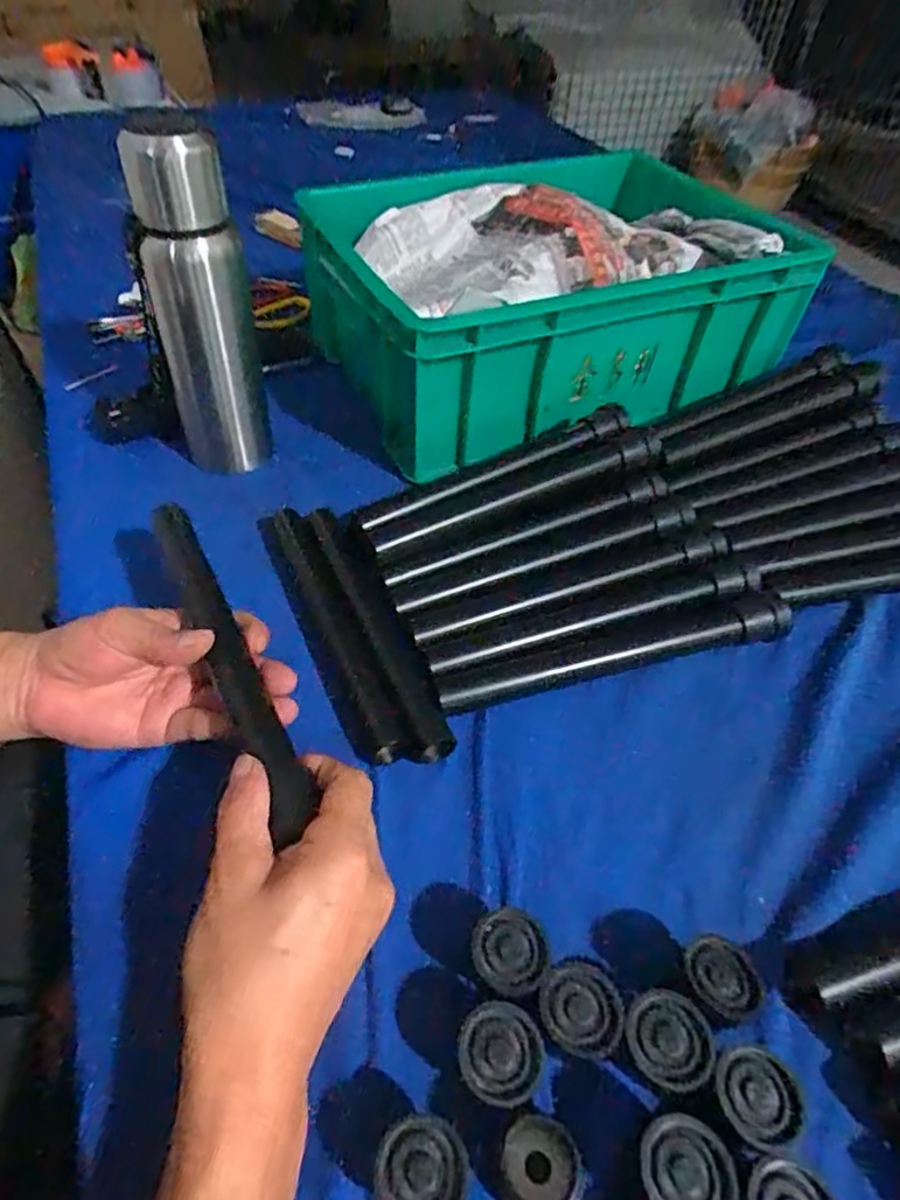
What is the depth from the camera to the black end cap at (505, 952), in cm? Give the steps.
Edges: (510, 907), (510, 998)
Actual size across the line of sight ≈ 4.3 cm
Apparent size = 998 − 907 = 91 px
Focal length ≈ 660 px
Depth = focal length × actual size ÷ apparent size = 660 × 4.3 ÷ 91 = 31.2 cm
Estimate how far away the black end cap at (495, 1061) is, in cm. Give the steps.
Edges: (499, 1000), (499, 1107)
Actual size across the line of sight ≈ 4.6 cm
Apparent size = 1107 − 1000 = 107 px
Depth = focal length × actual size ÷ apparent size = 660 × 4.6 ÷ 107 = 28.4 cm
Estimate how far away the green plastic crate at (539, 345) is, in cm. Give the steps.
Edges: (312, 329), (830, 263)
Actual size across the line of sight ≈ 50.2 cm
Apparent size = √((830 − 312)² + (329 − 263)²) = 522 px
Depth = focal length × actual size ÷ apparent size = 660 × 50.2 ÷ 522 = 63.5 cm
